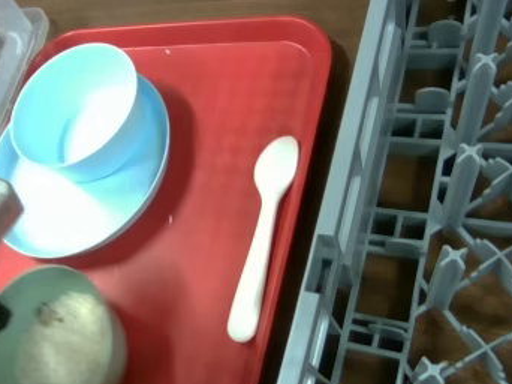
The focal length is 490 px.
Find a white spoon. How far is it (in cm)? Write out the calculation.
Pixel: (277, 162)
Edge pixels: (233, 337), (283, 136)
Size in pixels = √((283 - 233)² + (337 - 136)²) = 207 px
True size ≈ 15.3 cm
Depth = focal length × true size / size in pixels = 490 × 15.3 / 207 = 36.2 cm
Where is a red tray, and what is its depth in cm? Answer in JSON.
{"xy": [237, 72], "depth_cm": 40.3}
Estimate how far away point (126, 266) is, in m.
0.383
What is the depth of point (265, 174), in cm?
35.7
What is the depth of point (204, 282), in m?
0.353
